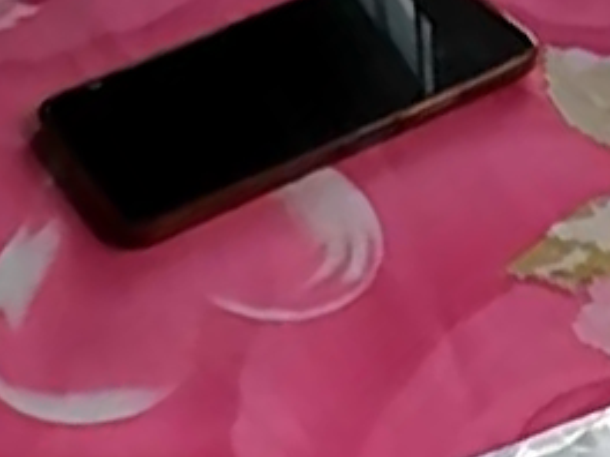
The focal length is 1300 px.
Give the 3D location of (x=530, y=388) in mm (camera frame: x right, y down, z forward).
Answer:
(64, 45, 367)

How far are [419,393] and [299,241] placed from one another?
2.66 inches

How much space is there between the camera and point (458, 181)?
0.423m

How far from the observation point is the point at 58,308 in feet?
1.289

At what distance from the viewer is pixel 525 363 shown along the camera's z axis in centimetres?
37.5

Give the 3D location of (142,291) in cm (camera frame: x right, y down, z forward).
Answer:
(-5.0, 1.9, 39.5)

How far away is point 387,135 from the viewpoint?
435 millimetres

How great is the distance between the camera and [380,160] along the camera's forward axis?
43.0 cm

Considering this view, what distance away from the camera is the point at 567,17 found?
1.585 ft

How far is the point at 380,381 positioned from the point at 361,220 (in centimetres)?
6.3

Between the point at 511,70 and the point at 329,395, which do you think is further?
the point at 511,70

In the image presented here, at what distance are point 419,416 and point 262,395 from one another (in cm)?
4.5

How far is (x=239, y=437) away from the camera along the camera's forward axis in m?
0.356

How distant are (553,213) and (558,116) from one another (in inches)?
1.83

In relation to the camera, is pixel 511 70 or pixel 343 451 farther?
pixel 511 70

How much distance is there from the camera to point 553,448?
34.1cm

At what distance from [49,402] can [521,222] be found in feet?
0.510

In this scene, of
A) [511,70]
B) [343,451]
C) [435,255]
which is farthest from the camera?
[511,70]

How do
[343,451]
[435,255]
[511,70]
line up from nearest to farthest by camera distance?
[343,451] < [435,255] < [511,70]

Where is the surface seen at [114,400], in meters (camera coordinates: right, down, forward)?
(-0.054, 0.049, 0.366)

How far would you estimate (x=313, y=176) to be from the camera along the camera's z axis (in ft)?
1.396

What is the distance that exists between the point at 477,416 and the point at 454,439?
1.1 centimetres

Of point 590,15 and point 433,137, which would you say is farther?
point 590,15
